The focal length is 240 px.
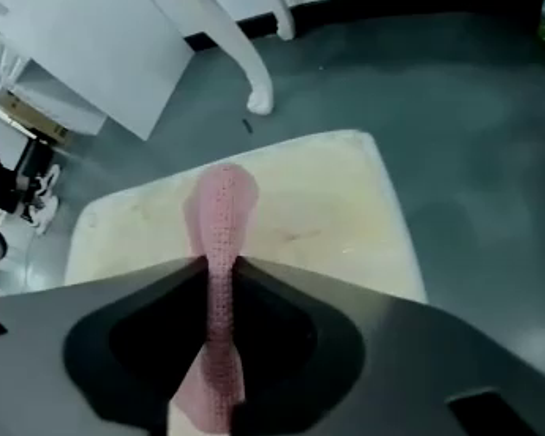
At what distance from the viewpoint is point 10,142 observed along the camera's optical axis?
1210mm

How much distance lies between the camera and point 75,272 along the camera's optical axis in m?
0.218

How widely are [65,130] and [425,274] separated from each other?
2.319 m

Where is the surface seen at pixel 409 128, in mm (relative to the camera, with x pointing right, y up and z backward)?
(349, 198, -544)

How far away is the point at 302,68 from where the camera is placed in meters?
0.711

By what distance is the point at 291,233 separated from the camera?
0.480 feet

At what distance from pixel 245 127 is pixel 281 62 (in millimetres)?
296

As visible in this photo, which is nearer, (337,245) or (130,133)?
(337,245)

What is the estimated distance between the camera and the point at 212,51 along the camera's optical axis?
94.9 centimetres

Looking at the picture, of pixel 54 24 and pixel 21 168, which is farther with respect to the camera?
pixel 21 168

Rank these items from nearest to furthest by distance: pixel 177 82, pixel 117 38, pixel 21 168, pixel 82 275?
pixel 82 275 → pixel 117 38 → pixel 177 82 → pixel 21 168

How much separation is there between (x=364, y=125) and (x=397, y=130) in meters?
0.085

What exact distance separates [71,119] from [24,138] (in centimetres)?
94.3

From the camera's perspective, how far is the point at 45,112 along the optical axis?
1006 mm

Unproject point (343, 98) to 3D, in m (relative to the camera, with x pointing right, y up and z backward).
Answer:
(0.218, 0.329, -0.631)

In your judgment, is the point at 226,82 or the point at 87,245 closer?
the point at 87,245

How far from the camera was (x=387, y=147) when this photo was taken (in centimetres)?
55.9

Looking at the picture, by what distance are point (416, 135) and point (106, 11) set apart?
3.832 feet

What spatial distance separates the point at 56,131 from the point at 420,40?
7.683 feet

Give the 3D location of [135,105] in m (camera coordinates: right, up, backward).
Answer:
(-0.589, 0.464, -0.831)

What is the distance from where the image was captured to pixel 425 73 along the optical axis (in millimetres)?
548

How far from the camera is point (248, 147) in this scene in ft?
2.353

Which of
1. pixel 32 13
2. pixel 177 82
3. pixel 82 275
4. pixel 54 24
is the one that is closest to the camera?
pixel 82 275
